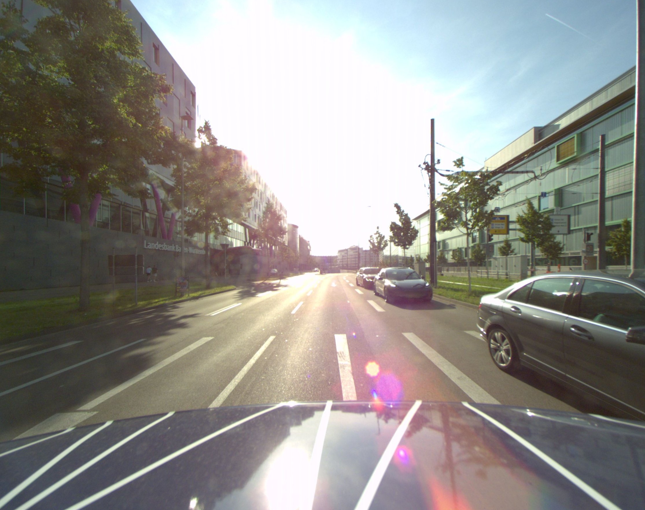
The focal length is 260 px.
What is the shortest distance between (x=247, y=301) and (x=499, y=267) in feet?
79.4

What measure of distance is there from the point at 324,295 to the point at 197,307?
6580mm

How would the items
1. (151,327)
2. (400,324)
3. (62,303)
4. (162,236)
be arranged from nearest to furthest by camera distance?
(400,324)
(151,327)
(62,303)
(162,236)

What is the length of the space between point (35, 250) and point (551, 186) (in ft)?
214

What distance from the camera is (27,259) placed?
17818 mm

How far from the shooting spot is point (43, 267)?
61.4ft

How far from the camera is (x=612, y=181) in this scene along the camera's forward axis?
114 ft

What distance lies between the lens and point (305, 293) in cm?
1640

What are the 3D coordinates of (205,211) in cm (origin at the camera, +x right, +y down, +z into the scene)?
(-786, -289, 1831)

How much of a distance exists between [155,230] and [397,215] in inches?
1126

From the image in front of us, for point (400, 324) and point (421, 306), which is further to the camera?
point (421, 306)

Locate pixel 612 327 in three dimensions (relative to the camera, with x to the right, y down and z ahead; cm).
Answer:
(381, 95, 328)

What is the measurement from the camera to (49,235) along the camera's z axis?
1926 cm

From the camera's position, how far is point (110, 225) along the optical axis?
26.5m

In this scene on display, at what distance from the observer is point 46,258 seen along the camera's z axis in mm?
18966

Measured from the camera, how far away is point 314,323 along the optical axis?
787 centimetres

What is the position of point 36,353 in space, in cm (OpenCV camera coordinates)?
(-618, 215, 579)

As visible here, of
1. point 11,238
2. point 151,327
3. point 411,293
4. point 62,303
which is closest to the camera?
point 151,327

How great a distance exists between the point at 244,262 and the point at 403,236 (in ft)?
151

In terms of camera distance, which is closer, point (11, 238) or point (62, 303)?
point (62, 303)

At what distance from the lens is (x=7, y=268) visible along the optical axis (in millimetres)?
16763

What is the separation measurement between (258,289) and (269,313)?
12.0m

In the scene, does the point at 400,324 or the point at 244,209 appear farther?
the point at 244,209
